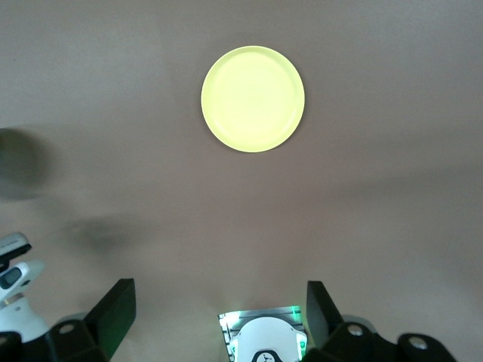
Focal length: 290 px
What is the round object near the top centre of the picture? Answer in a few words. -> A yellow plate
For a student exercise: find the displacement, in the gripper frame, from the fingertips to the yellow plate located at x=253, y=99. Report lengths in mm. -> 34 millimeters to the right, 167 millimeters up and 392 millimeters forward.
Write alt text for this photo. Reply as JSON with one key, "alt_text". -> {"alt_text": "A plain yellow plate on a grey-brown surface, with black gripper fingers at the bottom of the view."}
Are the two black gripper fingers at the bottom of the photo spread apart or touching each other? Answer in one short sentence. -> The two fingers are spread apart.
